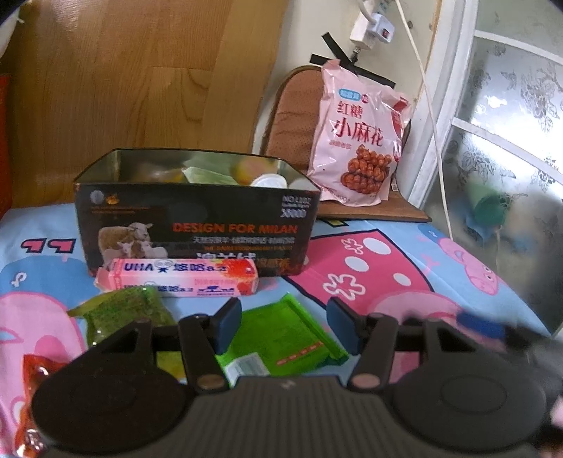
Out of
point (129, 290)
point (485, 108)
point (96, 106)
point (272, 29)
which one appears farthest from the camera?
point (485, 108)

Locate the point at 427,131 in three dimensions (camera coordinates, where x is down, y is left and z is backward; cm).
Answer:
(-27.6, -34.6, -54.5)

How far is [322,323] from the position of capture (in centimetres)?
19.9

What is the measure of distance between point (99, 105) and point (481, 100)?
748 mm

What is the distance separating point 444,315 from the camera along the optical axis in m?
0.236

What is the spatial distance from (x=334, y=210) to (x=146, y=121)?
0.308 meters

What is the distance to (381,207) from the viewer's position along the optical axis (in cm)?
46.4

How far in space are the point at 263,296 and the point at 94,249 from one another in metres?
0.145

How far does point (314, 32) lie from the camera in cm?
33.8

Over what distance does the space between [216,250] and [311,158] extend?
0.881ft

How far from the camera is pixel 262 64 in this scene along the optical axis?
0.323 metres

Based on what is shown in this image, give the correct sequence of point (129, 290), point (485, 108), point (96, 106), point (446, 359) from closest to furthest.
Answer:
point (446, 359) < point (129, 290) < point (96, 106) < point (485, 108)

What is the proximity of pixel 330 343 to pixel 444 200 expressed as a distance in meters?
0.387

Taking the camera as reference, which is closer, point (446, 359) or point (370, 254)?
point (446, 359)

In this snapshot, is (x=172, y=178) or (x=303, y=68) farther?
(x=303, y=68)

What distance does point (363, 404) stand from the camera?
0.162ft

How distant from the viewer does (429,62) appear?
1.533ft

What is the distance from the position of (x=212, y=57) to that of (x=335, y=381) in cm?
38.7

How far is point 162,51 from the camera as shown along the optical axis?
0.249 metres

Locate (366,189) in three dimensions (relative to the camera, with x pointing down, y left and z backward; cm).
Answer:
(-9.1, -13.6, -43.5)

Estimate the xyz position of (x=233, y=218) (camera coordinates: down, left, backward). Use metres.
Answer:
(-0.018, 0.040, -0.193)

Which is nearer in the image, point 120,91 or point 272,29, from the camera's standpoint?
point 120,91

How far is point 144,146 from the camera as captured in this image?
0.325 meters
